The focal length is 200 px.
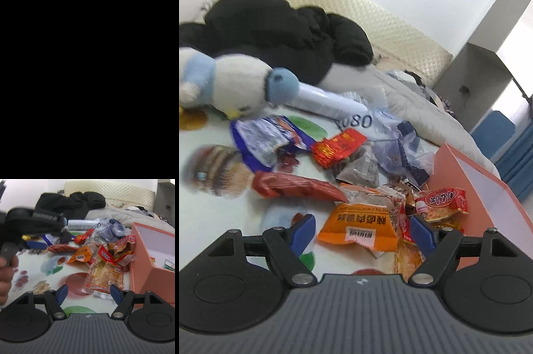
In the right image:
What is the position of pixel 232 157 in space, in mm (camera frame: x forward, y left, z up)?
(253, 178, 26)

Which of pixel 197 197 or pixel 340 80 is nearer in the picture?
pixel 197 197

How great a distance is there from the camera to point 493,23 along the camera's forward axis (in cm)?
117.1

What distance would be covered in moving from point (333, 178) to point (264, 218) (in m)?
0.14

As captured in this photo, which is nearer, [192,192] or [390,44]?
[192,192]

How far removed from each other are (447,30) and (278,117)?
2.03 meters

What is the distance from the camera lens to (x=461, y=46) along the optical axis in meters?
1.58

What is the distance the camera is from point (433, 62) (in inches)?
65.09

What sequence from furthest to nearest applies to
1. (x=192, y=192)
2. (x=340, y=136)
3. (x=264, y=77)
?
(x=340, y=136)
(x=264, y=77)
(x=192, y=192)

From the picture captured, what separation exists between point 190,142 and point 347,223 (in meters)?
0.26

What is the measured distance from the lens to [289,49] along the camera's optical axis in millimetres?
439

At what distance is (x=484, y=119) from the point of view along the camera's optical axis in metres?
1.62

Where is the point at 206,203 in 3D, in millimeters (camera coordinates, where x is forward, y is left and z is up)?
(187, 173, -32)

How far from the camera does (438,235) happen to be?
0.331ft

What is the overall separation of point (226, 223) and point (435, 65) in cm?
208.9

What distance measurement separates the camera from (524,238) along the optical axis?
38.1cm

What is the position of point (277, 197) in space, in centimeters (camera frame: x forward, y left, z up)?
(25.2, 10.2, -2.8)

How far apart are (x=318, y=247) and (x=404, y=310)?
0.653ft

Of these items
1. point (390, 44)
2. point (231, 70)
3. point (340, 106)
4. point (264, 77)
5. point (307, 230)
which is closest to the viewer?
point (307, 230)

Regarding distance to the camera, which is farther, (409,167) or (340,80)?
(340,80)

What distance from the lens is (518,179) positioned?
1772 mm

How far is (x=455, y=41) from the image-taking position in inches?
60.77

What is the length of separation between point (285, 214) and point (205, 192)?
0.11m
